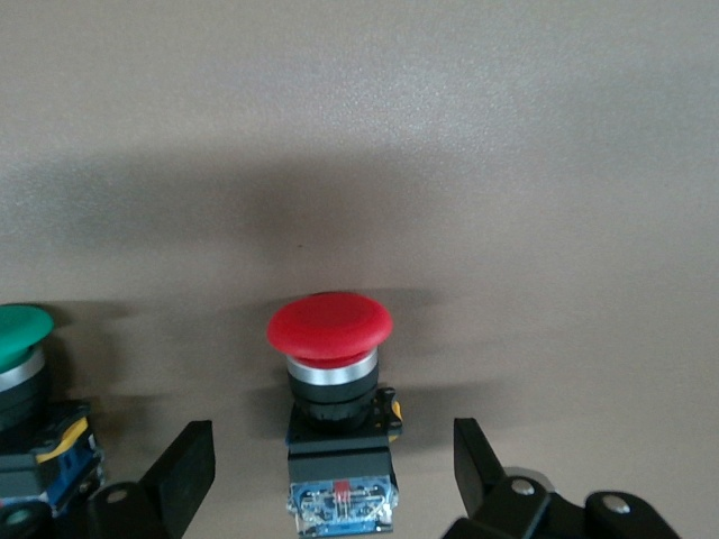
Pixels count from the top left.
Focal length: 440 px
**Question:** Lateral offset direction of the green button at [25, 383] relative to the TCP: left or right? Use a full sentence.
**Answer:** To center on the green button at [25, 383], the arm must translate left.

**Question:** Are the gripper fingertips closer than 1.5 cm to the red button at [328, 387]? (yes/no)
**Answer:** No

